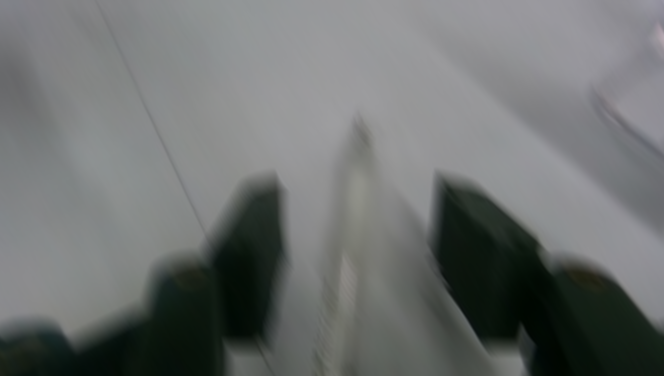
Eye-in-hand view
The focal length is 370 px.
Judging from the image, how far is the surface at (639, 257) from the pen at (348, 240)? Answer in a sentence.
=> The surface at (639, 257) and the pen at (348, 240) are 8.6 cm apart.
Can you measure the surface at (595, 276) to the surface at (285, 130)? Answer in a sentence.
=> From the surface at (595, 276) to the surface at (285, 130) it is 10.8 cm.
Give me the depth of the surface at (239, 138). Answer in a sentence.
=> The surface at (239, 138) has a depth from the camera of 14.5 cm.
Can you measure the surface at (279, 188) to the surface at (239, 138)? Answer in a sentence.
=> The 3D distance between the surface at (279, 188) and the surface at (239, 138) comes to 5.7 cm.
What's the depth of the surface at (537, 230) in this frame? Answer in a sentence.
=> The camera depth at the surface at (537, 230) is 11.6 cm.
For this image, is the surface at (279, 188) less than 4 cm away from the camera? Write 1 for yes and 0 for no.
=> 0
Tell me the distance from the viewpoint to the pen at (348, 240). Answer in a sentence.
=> The depth of the pen at (348, 240) is 12.3 cm.
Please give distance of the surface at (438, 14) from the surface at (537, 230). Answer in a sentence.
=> The distance separating the surface at (438, 14) and the surface at (537, 230) is roughly 10.0 cm.
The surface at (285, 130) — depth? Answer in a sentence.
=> The surface at (285, 130) has a depth from the camera of 14.4 cm.
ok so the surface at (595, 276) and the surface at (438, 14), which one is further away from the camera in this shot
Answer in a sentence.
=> Looking at the surface at (595, 276) and the surface at (438, 14), the one further back is the surface at (438, 14).
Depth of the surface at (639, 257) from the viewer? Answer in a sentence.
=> The camera sees the surface at (639, 257) at a depth of 11.0 cm.
